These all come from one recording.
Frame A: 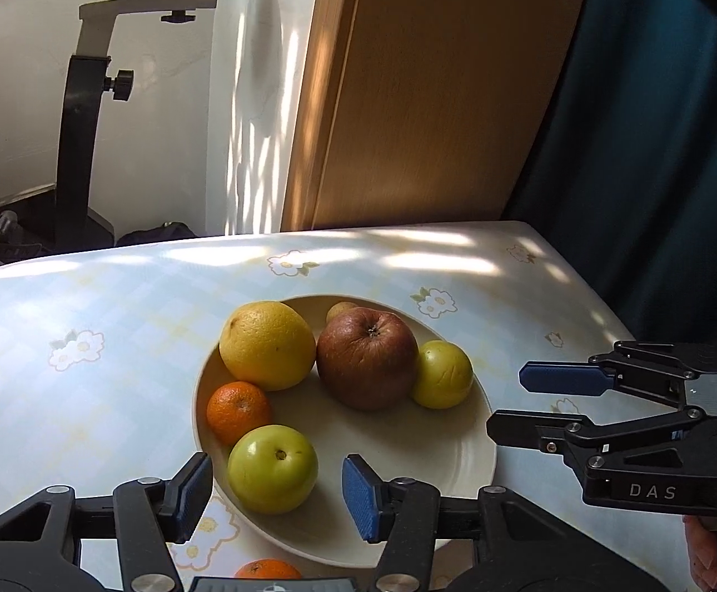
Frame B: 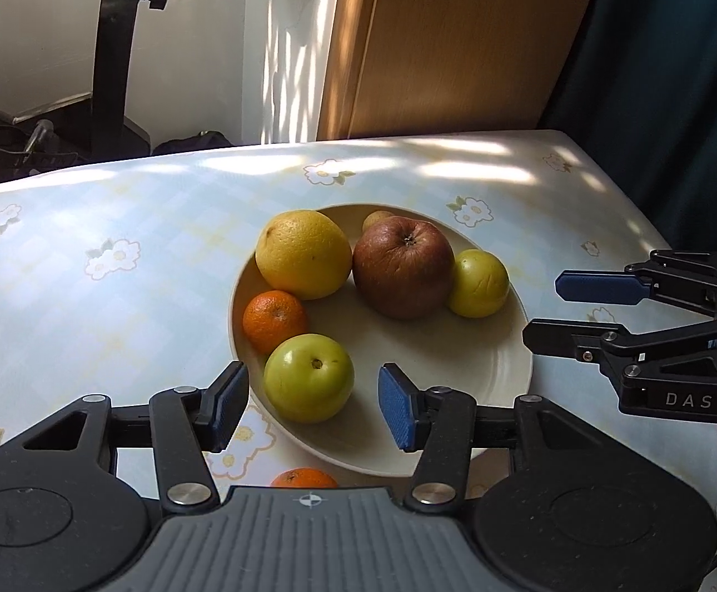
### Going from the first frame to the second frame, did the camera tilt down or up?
down

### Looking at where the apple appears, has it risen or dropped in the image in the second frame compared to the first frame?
risen

